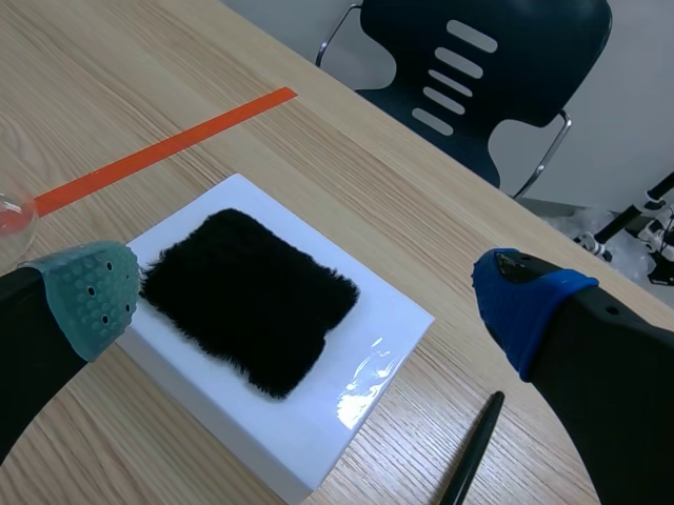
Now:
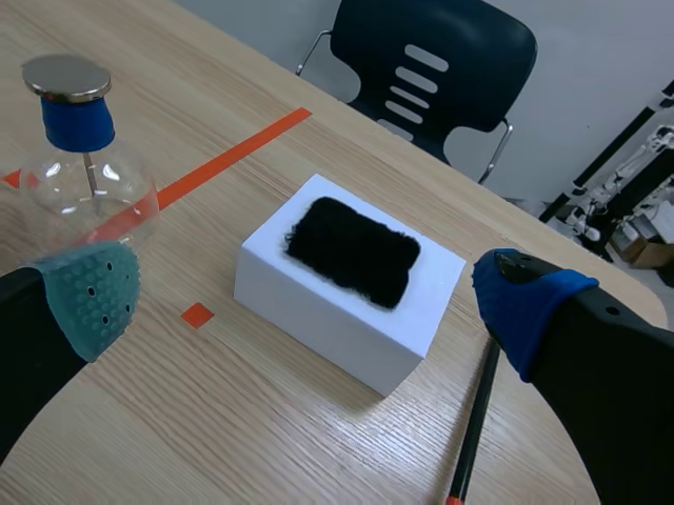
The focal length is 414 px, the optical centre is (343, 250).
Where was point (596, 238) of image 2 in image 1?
[672, 258]
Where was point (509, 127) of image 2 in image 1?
[567, 122]
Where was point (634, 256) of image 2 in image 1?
out of view
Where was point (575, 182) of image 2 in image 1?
[650, 193]
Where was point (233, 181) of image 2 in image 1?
[165, 175]
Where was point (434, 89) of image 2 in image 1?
[479, 74]
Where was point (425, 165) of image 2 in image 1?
[434, 166]
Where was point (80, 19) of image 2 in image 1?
out of view
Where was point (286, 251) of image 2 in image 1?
[140, 291]
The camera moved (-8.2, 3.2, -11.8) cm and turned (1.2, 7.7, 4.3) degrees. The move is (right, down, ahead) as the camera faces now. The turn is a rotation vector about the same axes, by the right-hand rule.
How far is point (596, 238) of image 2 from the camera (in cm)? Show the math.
Same point in image 1: (672, 258)
Lens distortion: small
Without the rotation = (672, 258) rotated by (-1.2, -7.7, -4.3) degrees = (590, 245)
Shift in y = 245 - 238 = 7 px, too small to triangulate
Depth ≈ 165.0 cm
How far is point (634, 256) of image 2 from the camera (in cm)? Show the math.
Same point in image 1: out of view, so can't triangulate
Depth ≈ 179.3 cm
